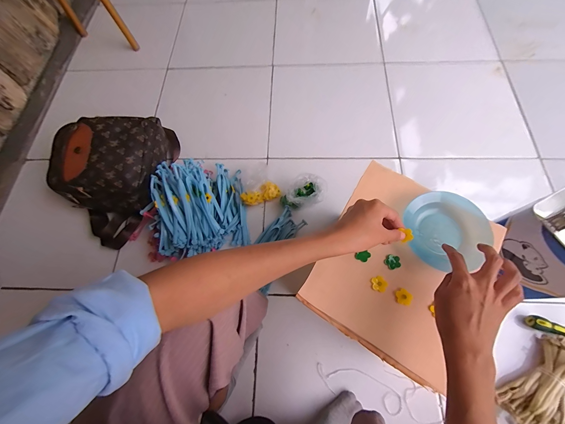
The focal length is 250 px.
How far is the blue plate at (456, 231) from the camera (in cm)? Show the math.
Edge pixels: (403, 223), (490, 223)
Physical size ~ 14.0 cm
Size in pixels = 490 - 403 = 87 px
Distance = focal length * physical size / size in pixels = 250 * 14.0 / 87 = 40.2 cm
